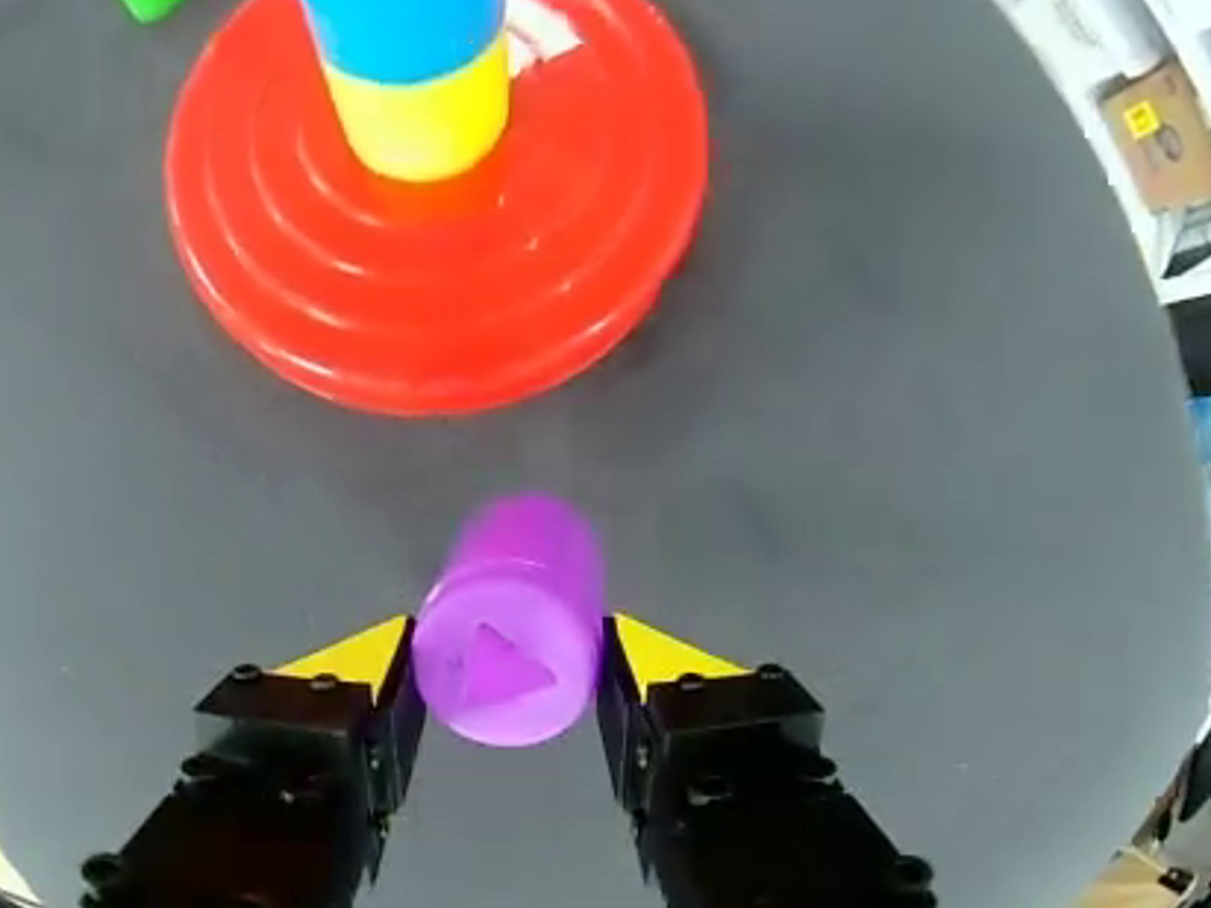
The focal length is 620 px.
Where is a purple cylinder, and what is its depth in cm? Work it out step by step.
Position in the image: (504, 642)
Endpoints: (418, 611), (599, 627)
Size in the image = √((599 - 418)² + (627 - 611)²) = 182 px
Physical size ≈ 3.0 cm
Depth = focal length × physical size / size in the image = 620 × 3.0 / 182 = 10.2 cm
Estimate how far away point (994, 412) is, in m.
0.187
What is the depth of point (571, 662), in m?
0.094
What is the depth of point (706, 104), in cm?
18.8
